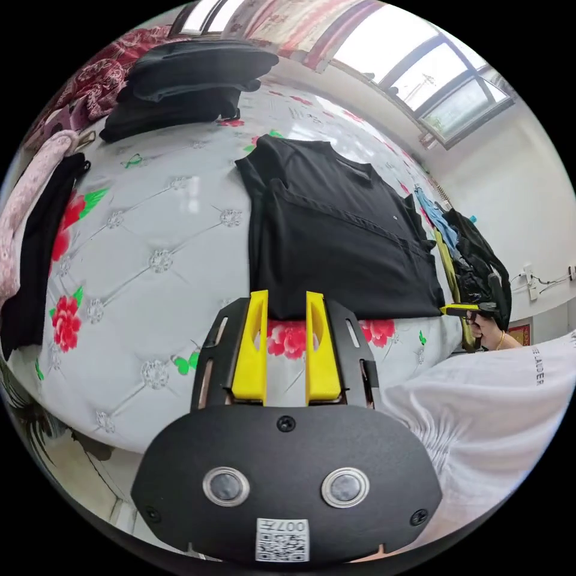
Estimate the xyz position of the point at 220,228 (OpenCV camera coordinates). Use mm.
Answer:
(-104, -95, 227)

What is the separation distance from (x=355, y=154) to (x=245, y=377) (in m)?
0.795

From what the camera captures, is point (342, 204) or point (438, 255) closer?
point (342, 204)

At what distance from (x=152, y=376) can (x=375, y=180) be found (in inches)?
28.47

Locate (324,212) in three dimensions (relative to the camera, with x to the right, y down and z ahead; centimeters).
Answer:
(6.5, -15.5, 29.9)

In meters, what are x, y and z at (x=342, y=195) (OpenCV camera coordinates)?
(0.122, -0.230, 0.347)

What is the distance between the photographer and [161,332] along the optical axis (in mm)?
163

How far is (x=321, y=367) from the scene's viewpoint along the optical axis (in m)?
0.072

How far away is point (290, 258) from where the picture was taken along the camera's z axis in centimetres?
24.8

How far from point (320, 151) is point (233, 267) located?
1.403 feet

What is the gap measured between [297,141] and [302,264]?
1.267 ft

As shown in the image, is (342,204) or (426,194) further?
(426,194)

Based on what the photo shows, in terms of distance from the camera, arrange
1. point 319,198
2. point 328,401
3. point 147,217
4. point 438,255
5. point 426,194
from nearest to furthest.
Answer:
point 328,401, point 147,217, point 319,198, point 438,255, point 426,194

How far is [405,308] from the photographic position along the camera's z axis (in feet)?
1.057

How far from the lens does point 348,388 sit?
6.3 centimetres

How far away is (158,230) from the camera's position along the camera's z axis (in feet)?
0.624

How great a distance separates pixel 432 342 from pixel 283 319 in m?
0.440

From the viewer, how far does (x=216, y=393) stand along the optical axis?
5.8cm

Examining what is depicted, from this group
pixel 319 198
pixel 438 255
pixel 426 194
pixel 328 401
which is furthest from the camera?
pixel 426 194

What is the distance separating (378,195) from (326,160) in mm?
192

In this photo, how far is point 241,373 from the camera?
6.8cm

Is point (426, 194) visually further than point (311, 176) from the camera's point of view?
Yes

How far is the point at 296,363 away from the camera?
21.4 centimetres
